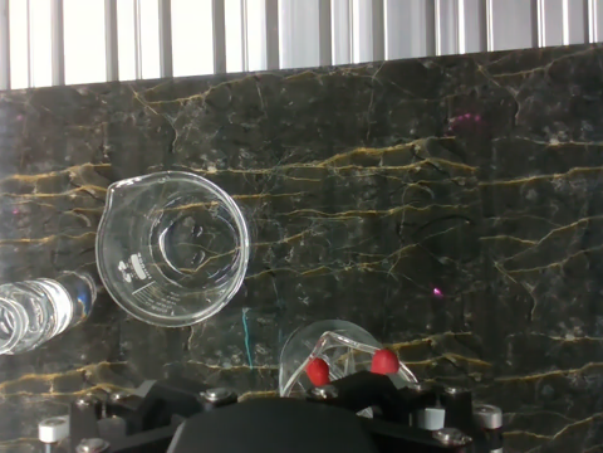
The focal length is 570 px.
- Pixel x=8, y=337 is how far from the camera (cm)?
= 33.8
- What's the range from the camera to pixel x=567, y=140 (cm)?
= 42.7
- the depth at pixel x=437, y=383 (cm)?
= 42.3
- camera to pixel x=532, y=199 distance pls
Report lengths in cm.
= 42.6
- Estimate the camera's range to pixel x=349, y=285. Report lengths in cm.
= 41.9
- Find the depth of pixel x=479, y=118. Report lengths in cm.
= 42.3
